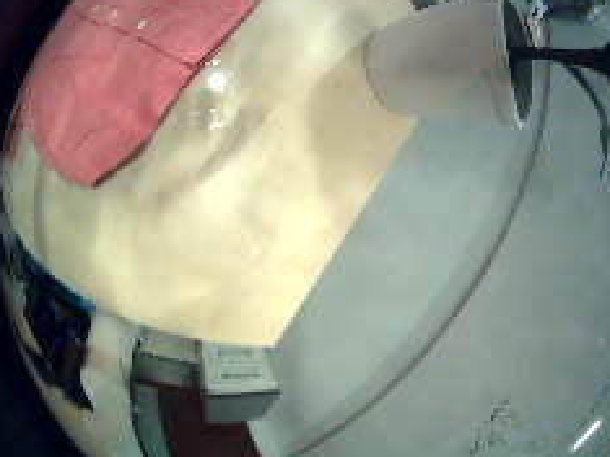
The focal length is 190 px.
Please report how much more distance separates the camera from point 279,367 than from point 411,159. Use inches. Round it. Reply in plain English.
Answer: The difference in camera distance, point 279,367 minus point 411,159, is 12 in.
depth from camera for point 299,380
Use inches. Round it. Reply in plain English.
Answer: Measured from the camera, point 299,380 is 35 in away.
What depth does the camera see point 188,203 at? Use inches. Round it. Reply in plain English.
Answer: The distance between the lens and point 188,203 is 10 in.
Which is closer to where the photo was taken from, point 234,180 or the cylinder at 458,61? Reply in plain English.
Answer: Looking at point 234,180 and the cylinder at 458,61, the camera sits closer to the cylinder at 458,61.
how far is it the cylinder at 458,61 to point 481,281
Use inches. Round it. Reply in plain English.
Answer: The real-world distance between the cylinder at 458,61 and point 481,281 is approximately 24 in.
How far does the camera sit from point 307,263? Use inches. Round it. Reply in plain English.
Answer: The image puts point 307,263 at a depth of 14 in.
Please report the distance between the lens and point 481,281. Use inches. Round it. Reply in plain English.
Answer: Relative to the camera, point 481,281 sits at a depth of 17 in.
